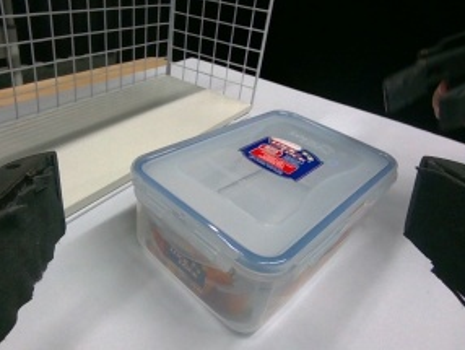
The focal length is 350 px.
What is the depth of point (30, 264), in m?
0.072
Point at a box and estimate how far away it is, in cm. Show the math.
Location: (256, 191)
Edge pixels: (197, 136), (324, 256)
Span in pixels = sqrt((324 - 197)^2 + (256 - 136)^2) = 175 px
True span: about 12.3 cm
Distance from the camera = focal length * true span / span in pixels = 350 * 12.3 / 175 = 24.6 cm
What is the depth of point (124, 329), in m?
0.205
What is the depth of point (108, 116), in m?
0.415
